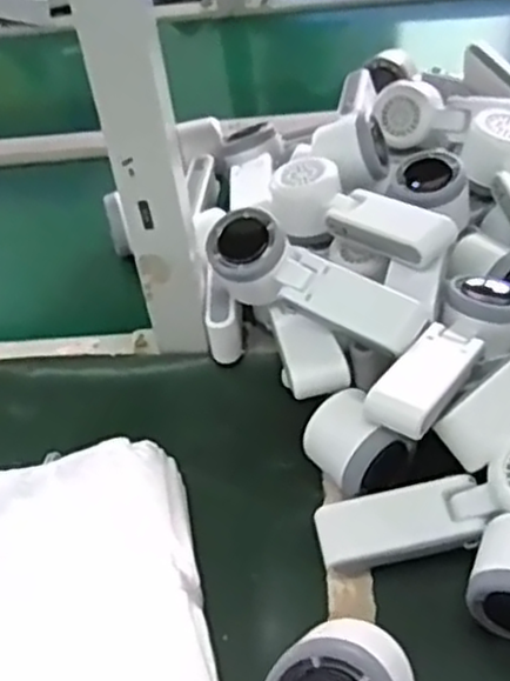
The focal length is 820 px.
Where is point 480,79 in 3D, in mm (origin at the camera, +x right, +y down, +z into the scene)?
(222, -257, 814)

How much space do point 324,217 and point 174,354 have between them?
0.161m

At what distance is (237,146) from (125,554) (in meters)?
0.446

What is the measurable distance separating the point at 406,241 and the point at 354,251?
6.8 cm

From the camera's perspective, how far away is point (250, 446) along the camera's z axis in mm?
589

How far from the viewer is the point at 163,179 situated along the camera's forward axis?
551 mm

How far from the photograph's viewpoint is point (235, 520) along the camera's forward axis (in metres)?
0.542

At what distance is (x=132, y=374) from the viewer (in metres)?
0.623

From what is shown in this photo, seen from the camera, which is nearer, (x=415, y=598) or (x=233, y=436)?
(x=415, y=598)

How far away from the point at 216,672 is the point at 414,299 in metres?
0.274

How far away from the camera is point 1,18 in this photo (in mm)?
1208

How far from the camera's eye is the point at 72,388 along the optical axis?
62.0 cm

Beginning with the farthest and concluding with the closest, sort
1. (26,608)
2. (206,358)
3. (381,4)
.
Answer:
(381,4)
(206,358)
(26,608)

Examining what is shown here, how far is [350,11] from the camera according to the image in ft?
3.932

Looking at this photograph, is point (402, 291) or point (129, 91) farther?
point (402, 291)

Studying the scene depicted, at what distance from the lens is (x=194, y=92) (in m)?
1.272

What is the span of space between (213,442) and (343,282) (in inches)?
5.77

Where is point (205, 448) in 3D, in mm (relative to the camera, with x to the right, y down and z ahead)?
(-35, 77, 585)

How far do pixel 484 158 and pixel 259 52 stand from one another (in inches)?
25.03

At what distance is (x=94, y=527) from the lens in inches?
19.96

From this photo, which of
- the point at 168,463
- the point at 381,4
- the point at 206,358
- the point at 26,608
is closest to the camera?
the point at 26,608

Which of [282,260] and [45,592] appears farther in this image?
[282,260]

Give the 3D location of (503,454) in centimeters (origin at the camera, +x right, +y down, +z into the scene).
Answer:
(15.1, 6.9, 49.9)
